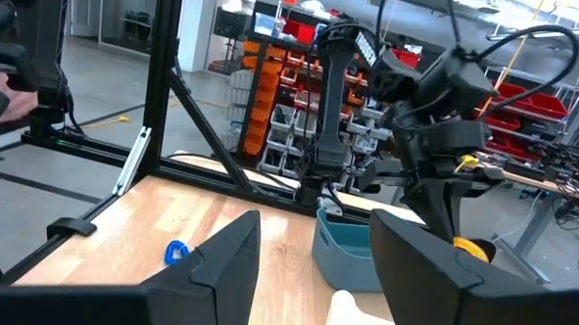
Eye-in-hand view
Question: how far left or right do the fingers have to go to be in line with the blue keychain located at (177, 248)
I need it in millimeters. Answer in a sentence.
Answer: I need to move sideways to line up with the blue keychain located at (177, 248), and the move is 173 millimeters left.

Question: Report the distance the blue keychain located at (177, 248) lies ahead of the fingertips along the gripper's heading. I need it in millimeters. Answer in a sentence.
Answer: Moving straight along its axis, the tool tip reaches the level of the blue keychain located at (177, 248) after 316 millimeters.

